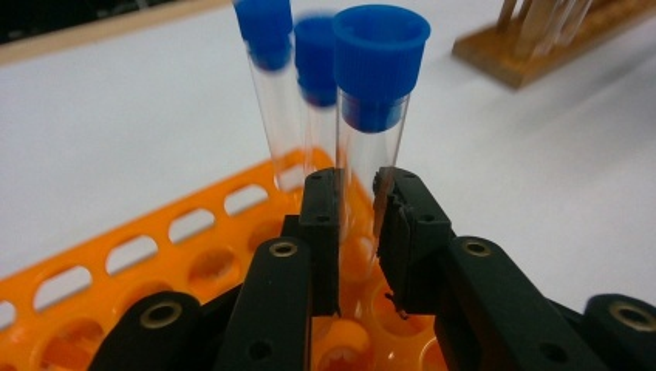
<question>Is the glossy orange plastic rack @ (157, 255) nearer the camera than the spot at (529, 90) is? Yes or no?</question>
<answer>Yes.</answer>
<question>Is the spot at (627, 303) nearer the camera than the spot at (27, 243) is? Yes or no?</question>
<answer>Yes.</answer>
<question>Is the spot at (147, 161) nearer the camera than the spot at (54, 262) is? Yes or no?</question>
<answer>No.</answer>
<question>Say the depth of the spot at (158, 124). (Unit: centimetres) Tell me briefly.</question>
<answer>24.2 cm, roughly.</answer>
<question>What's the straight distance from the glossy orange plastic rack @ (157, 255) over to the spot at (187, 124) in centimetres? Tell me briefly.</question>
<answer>Roughly 14.6 cm.</answer>
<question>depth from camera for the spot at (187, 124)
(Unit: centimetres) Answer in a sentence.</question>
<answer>The camera is 24.1 cm from the spot at (187, 124).</answer>
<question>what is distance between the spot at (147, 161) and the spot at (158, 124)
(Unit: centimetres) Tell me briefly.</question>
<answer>Around 3.7 cm.</answer>
